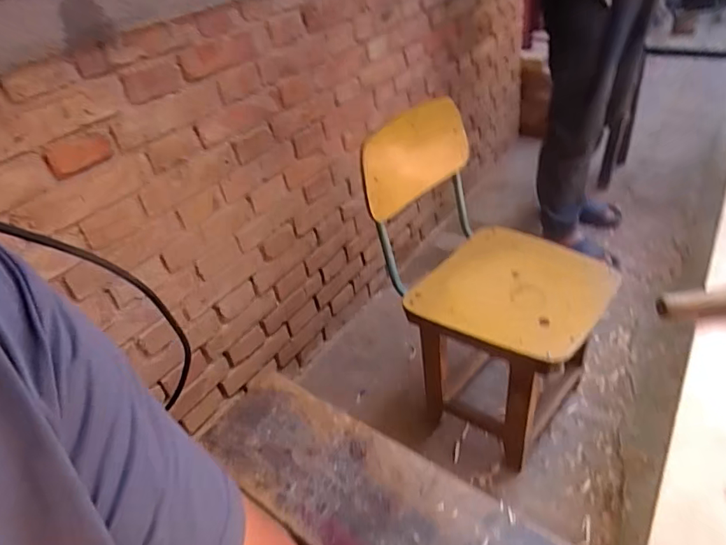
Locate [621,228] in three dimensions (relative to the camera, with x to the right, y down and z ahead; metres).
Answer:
(1.037, -0.177, 1.966)

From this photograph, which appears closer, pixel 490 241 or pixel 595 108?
pixel 490 241

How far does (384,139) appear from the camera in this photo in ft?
3.192

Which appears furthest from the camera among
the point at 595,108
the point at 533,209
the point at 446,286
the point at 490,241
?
the point at 533,209

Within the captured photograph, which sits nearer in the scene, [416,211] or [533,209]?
[416,211]

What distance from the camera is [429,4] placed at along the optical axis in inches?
61.00

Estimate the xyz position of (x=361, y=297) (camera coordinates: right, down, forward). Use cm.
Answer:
(-0.5, 8.2, 160.2)

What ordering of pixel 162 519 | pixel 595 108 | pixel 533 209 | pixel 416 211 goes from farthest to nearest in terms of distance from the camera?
pixel 533 209 > pixel 416 211 > pixel 595 108 > pixel 162 519

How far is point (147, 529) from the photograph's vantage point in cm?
23.4

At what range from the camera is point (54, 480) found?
0.191 m

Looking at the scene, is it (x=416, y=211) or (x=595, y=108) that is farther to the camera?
(x=416, y=211)

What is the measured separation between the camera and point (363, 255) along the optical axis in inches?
61.33

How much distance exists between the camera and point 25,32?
750 millimetres

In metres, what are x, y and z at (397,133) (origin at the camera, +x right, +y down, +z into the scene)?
(0.069, -0.283, 0.999)

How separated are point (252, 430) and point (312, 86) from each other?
2.843 feet

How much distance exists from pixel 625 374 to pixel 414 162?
2.602 feet

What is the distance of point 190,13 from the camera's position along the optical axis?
915 mm

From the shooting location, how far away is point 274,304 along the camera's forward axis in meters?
1.285

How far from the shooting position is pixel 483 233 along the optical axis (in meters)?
1.182

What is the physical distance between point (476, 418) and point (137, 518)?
98.1 centimetres

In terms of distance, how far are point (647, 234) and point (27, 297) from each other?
211.8 centimetres

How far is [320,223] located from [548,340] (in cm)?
70.1

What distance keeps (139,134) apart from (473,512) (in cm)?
81.7
